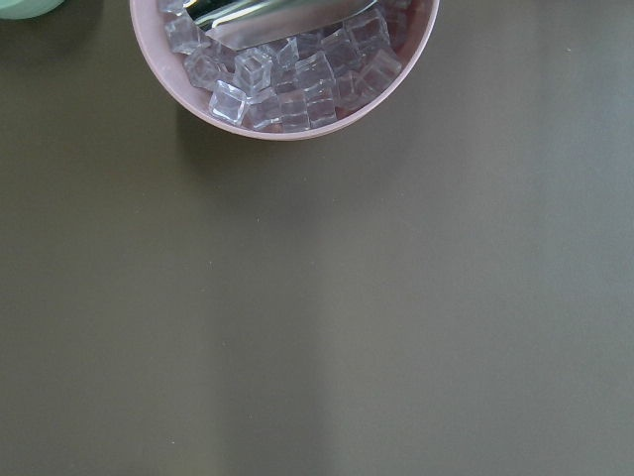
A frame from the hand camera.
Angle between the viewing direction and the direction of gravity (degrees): 5 deg
